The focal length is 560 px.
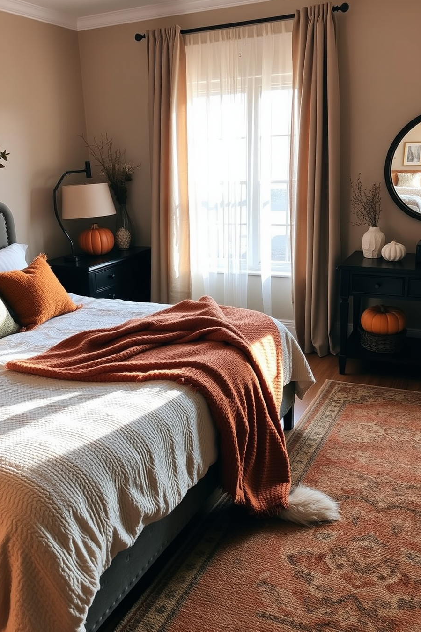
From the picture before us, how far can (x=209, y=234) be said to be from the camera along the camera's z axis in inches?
181

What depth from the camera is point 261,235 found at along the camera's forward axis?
4403 mm

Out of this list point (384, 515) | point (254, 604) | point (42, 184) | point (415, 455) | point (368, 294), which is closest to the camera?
point (254, 604)

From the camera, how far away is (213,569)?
6.86ft

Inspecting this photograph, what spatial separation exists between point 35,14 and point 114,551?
4.11 m

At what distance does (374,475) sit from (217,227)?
2.49 meters

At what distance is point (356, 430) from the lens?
10.2 feet

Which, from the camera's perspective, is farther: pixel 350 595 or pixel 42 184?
pixel 42 184

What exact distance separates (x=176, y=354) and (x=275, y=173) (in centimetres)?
240

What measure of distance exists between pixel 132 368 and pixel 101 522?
2.46 feet

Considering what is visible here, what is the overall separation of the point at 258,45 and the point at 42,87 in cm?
172

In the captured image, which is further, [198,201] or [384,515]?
[198,201]

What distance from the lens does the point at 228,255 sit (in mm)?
4524

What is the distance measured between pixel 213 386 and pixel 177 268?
8.80 feet

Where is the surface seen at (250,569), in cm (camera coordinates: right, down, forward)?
(15, 93, 208)

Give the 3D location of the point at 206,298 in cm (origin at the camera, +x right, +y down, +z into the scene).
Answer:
(-2, -9, 302)

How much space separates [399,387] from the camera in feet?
12.1

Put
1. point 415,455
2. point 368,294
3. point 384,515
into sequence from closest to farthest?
point 384,515 < point 415,455 < point 368,294

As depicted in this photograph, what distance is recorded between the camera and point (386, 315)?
3.79 metres

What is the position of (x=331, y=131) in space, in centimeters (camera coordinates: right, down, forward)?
(85, -129, 393)

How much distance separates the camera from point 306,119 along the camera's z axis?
4.04 m

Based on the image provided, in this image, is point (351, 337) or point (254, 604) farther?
point (351, 337)

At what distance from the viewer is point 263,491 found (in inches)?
92.6
